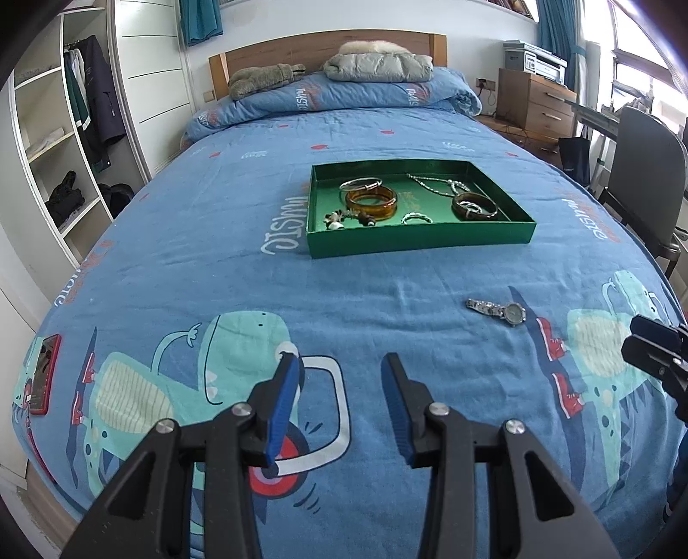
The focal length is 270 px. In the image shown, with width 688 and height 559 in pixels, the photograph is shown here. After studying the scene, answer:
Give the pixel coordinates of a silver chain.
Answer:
[434, 184]

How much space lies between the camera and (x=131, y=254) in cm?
37.5

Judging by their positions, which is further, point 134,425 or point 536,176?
point 536,176

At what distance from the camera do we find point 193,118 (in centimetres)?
101.2

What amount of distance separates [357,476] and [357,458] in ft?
0.047

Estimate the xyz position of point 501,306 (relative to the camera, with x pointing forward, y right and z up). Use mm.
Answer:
(230, 161, -16)

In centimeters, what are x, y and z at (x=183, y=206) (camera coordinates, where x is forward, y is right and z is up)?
(46.4, -32.9, 17.6)

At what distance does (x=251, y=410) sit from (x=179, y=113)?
1968mm

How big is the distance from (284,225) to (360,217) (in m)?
0.105

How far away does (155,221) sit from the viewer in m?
0.446

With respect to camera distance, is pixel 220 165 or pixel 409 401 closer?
pixel 409 401

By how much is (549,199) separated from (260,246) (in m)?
0.548

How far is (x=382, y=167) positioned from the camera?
42.9cm

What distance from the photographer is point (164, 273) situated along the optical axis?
318mm

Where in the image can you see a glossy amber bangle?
[370,201]

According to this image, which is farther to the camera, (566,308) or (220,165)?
(220,165)

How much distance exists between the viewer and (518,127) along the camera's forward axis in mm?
1197

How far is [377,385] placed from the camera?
0.202 metres

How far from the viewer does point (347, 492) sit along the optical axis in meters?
0.147

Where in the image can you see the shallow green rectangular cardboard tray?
[422, 240]

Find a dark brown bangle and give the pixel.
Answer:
(475, 207)
